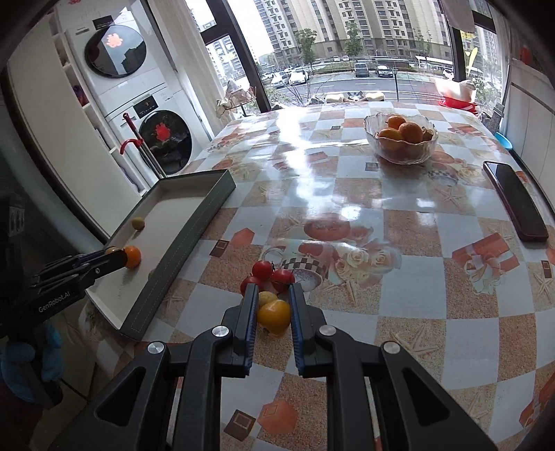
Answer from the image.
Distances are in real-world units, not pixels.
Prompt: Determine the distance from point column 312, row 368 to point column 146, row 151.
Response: 0.978 m

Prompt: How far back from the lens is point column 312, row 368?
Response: 0.064 m

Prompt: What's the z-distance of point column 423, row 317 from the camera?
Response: 0.137 m

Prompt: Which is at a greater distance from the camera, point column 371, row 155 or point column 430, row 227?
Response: Point column 371, row 155

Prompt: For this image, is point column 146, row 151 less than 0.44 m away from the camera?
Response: No

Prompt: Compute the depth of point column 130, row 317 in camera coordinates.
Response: 0.192 m

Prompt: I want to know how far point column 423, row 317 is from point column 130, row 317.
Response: 0.295 m

